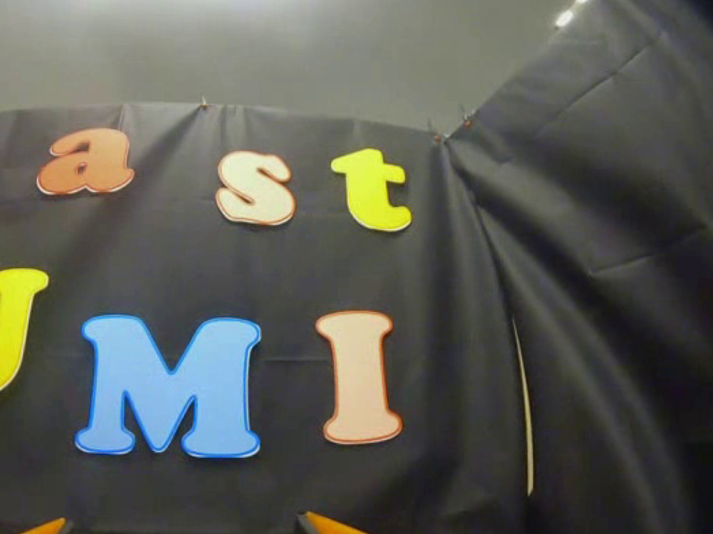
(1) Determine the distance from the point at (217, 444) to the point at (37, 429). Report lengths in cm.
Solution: 33 cm
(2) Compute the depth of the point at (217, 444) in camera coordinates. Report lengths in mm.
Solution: 666 mm
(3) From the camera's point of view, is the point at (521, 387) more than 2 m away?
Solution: no
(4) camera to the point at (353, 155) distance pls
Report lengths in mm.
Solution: 1139 mm
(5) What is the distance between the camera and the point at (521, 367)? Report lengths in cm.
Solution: 94 cm
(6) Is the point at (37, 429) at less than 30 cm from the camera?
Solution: no
